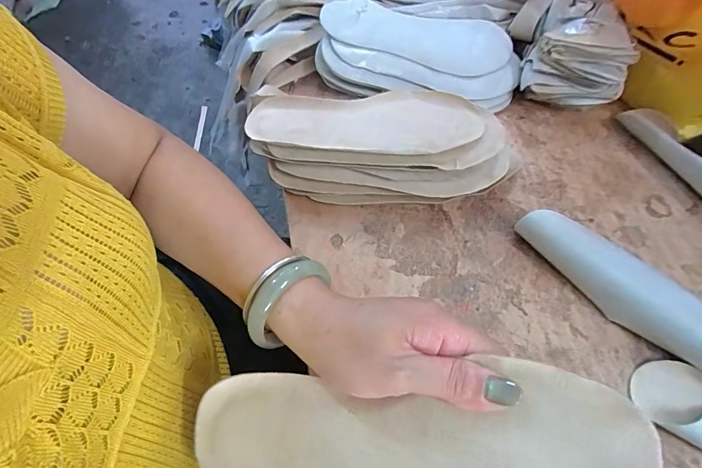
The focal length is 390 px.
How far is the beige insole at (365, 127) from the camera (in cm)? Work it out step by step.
Opposite edges: (245, 123), (487, 123)
Actual size ≈ 24.8 cm
Size in pixels = 487 - 245 = 242 px
Depth = focal length * actual size / size in pixels = 390 * 24.8 / 242 = 40.0 cm
